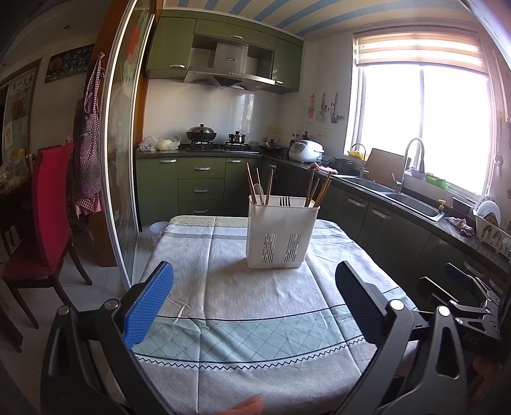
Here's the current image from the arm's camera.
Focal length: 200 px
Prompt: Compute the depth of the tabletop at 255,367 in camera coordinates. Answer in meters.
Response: Maybe 0.214 m.

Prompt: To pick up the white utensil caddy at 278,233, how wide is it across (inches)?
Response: 5.5 in wide.

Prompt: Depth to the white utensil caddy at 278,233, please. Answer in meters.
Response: About 0.404 m.

